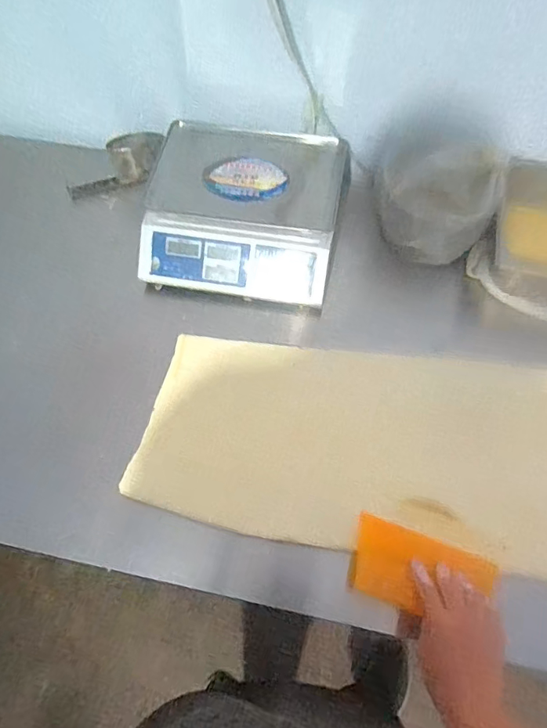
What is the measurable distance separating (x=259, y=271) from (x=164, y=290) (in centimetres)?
18.2

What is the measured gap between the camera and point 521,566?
704 mm

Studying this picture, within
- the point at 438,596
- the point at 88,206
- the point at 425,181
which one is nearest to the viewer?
the point at 438,596

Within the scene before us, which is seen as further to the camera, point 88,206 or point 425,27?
point 88,206

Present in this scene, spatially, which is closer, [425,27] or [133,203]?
[425,27]

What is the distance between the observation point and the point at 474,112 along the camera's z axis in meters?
0.933

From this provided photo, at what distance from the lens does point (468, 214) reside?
0.816 m

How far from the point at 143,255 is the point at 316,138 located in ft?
1.298

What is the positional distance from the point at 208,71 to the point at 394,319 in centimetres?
60.2

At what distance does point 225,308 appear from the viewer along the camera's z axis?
35.21 inches

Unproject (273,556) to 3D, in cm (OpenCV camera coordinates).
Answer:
(-0.1, 39.6, 100.2)

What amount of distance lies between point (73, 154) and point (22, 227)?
0.184m

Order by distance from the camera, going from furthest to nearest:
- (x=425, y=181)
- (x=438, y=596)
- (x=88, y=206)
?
(x=88, y=206) > (x=425, y=181) > (x=438, y=596)

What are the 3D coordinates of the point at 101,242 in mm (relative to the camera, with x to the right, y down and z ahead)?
(-369, -261, 1042)

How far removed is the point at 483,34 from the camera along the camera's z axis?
855 millimetres

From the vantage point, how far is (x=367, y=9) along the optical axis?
0.801 m

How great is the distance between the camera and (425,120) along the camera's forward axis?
37.19 inches

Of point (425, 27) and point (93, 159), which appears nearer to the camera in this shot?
point (425, 27)

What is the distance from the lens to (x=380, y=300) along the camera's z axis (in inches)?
39.60

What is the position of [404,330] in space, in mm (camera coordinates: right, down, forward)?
(271, -69, 1003)

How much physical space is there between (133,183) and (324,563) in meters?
0.872

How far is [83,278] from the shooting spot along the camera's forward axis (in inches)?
41.42

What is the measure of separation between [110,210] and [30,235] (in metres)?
0.170
